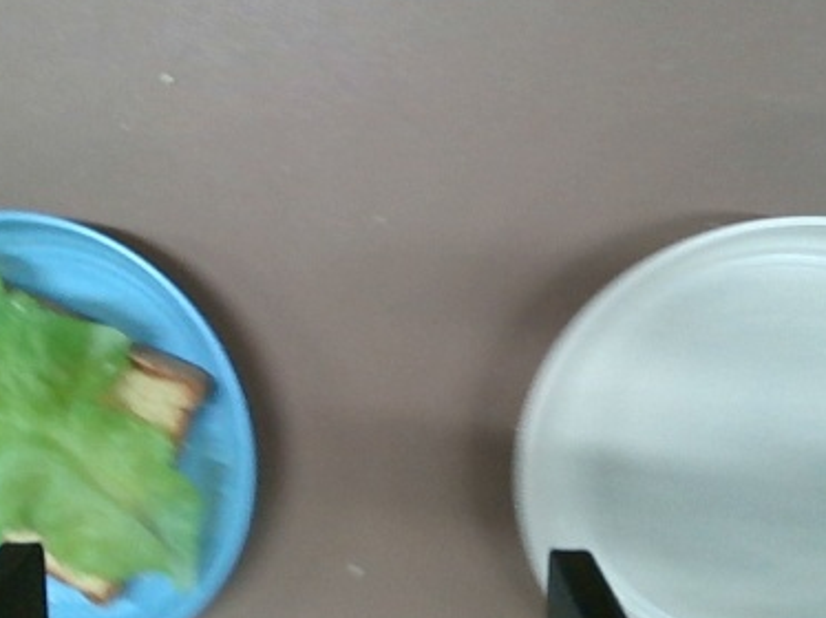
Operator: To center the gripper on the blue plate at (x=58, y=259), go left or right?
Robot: Hmm, left.
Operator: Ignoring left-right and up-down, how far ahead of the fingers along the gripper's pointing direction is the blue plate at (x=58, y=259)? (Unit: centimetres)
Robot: Roughly 19.3 centimetres.
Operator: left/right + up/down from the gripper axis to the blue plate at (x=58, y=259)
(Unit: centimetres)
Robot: Move 11.2 centimetres left and 3.7 centimetres up.
